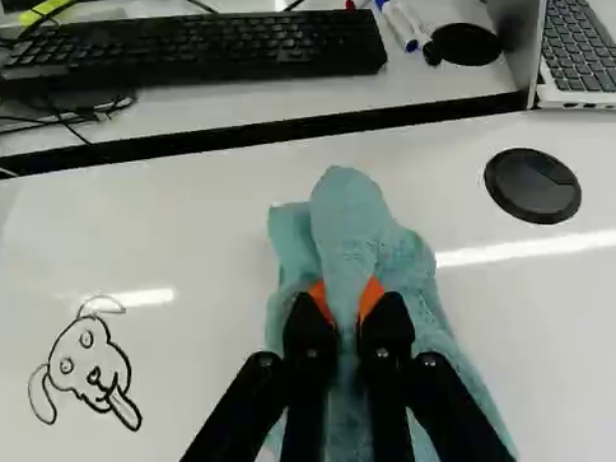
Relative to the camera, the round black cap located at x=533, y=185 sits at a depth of two hundred sixty-nine millimetres.
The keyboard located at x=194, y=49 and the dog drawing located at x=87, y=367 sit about three hundred thirty-three millimetres from each other.
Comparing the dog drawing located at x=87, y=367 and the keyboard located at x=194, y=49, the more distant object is the keyboard.
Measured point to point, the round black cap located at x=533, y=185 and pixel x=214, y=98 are three hundred fifty-two millimetres apart.
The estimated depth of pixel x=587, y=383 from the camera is one hundred ninety-three millimetres.
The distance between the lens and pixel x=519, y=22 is two hundred seventy-seven millimetres.
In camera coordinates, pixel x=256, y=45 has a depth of three hundred fifty-five millimetres.
